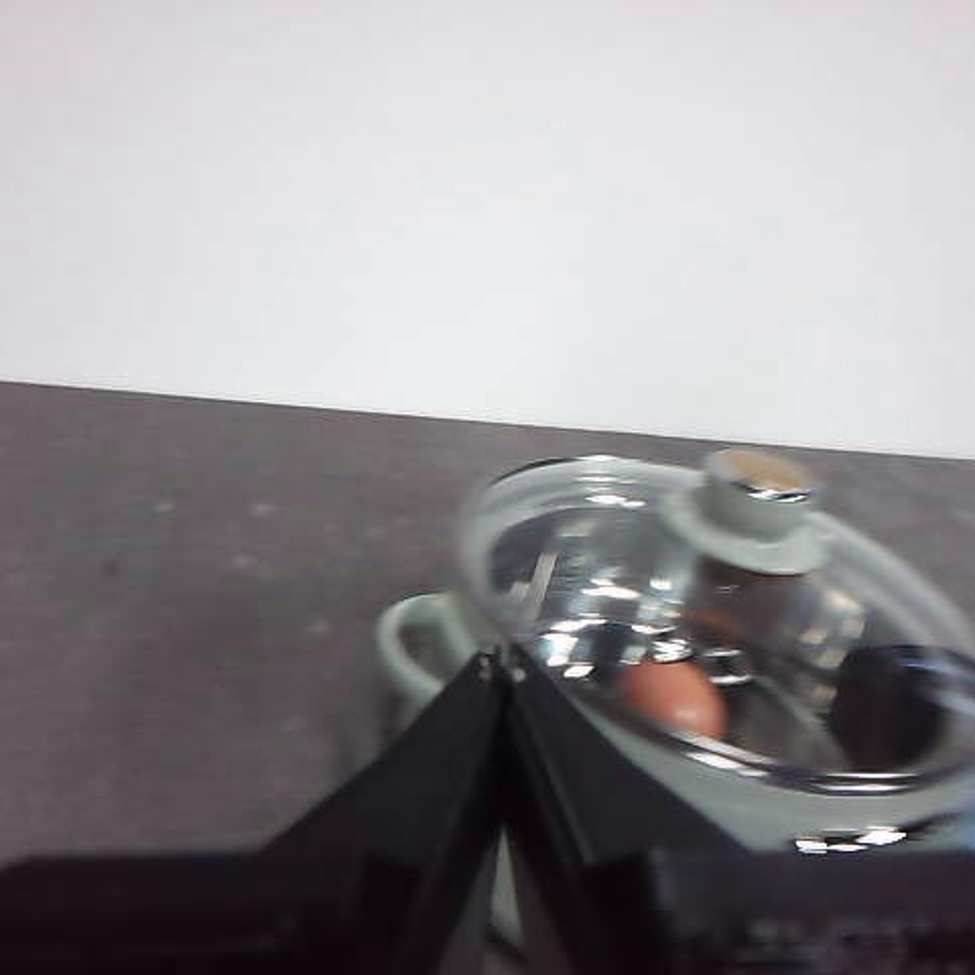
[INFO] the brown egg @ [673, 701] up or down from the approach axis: down
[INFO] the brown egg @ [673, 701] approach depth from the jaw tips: 10 in
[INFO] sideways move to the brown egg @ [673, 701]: 3 in to the right
